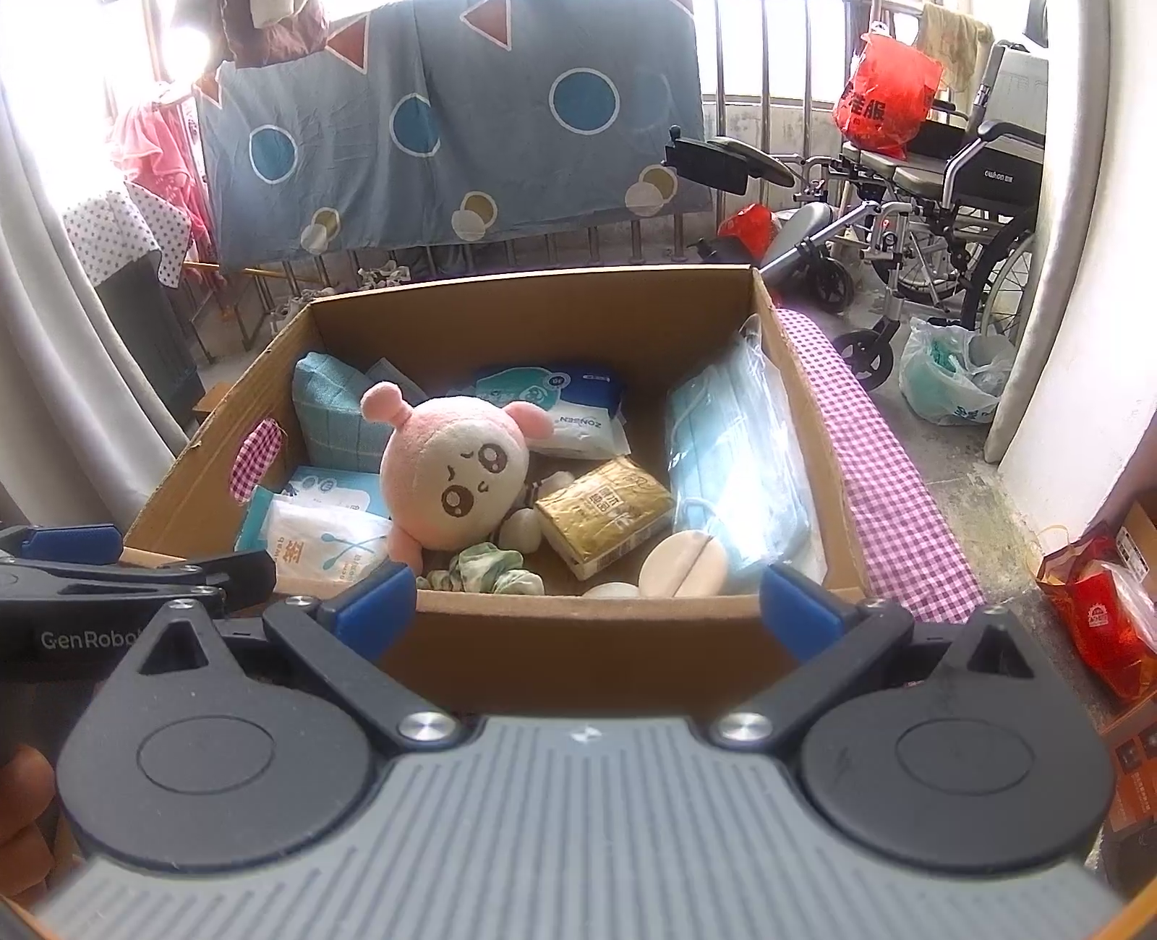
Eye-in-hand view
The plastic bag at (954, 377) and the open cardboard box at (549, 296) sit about 102.8 centimetres from each other.
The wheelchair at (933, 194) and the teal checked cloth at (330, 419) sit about 116.5 centimetres from each other.
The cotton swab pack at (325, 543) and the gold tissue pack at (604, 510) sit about 18.4 centimetres from each other.
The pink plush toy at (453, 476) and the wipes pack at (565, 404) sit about 11.3 centimetres from each other.
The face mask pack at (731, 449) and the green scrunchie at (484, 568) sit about 16.5 centimetres from each other.
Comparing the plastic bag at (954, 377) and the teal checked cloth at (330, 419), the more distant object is the plastic bag.
